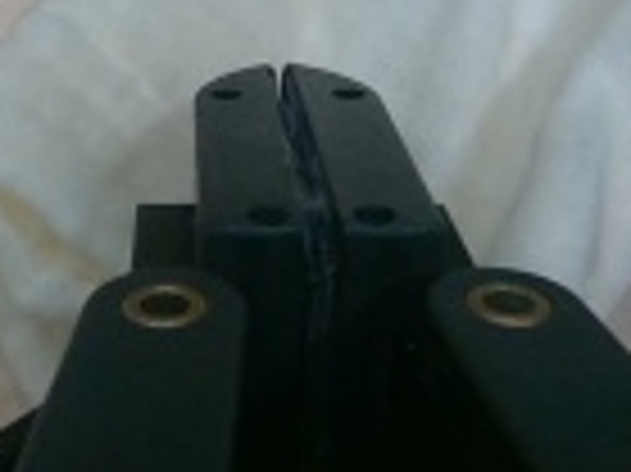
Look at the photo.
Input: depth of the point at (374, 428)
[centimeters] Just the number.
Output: 8.5
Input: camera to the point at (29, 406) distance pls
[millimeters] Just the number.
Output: 102
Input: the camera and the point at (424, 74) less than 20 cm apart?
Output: yes
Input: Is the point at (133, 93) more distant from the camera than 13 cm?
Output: no
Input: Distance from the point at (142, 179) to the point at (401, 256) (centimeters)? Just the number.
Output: 3.0
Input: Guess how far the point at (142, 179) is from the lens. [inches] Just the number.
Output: 3.8
